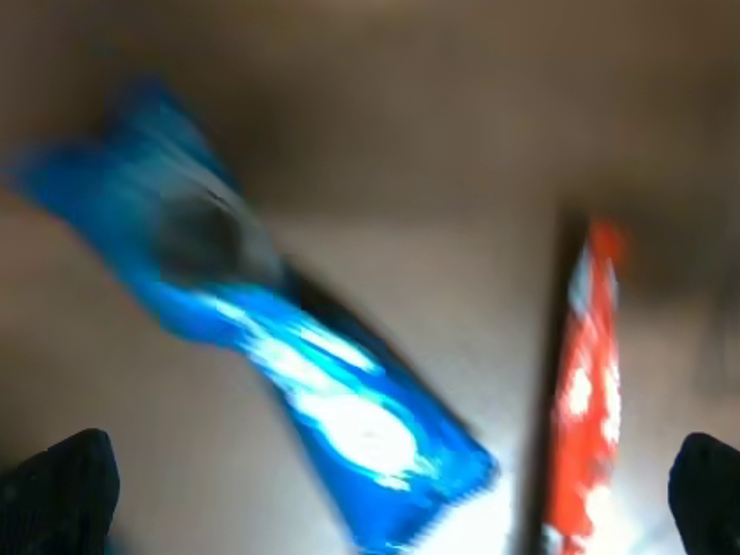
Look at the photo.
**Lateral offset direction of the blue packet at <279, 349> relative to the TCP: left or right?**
Left

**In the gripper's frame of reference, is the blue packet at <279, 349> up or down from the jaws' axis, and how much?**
Down by 1.3 in

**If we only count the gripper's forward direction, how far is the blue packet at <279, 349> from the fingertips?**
Roughly 3.2 in

